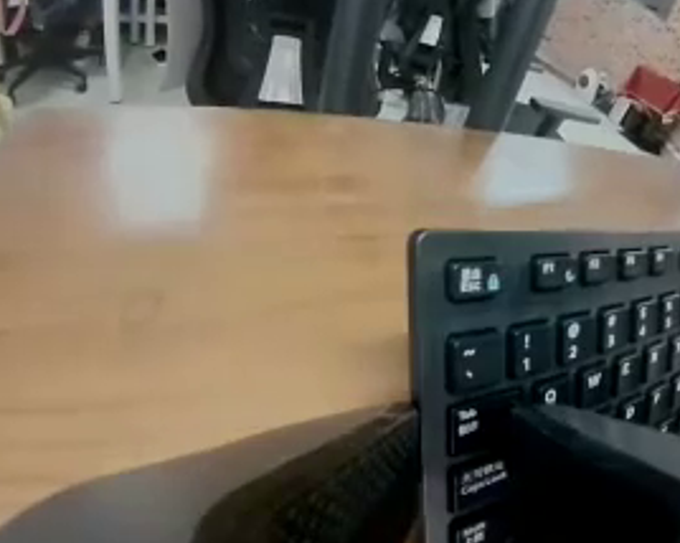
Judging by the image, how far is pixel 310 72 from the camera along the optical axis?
2.715 feet

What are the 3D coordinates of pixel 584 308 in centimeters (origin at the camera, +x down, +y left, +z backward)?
(1.3, -7.2, -10.0)

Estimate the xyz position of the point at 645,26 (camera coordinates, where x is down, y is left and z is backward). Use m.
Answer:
(-2.549, -2.954, -2.574)

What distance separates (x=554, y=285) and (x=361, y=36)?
1.129ft

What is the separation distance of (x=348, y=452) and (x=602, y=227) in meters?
0.36

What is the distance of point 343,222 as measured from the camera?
274 mm

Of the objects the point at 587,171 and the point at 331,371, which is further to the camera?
the point at 587,171

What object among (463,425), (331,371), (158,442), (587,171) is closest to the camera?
(463,425)

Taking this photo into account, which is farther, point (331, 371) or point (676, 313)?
point (331, 371)

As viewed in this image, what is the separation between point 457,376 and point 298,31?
87.6 cm

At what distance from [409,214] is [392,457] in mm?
224

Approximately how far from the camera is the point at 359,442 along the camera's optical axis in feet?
0.28

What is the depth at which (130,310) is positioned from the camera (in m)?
0.20

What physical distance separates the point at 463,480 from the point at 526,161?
0.39 metres

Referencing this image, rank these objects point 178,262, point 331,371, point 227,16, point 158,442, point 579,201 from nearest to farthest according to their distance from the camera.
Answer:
point 158,442 < point 331,371 < point 178,262 < point 579,201 < point 227,16

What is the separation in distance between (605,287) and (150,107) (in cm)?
39.6

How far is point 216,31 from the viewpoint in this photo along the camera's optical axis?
0.83m

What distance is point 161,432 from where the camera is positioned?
0.17 meters

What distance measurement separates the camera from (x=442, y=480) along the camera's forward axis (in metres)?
0.10

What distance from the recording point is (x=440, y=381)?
0.326 ft

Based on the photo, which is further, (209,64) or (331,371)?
(209,64)

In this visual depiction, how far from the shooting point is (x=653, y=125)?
2.56 m

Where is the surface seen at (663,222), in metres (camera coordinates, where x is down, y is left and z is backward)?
(-0.054, -0.386, -0.350)
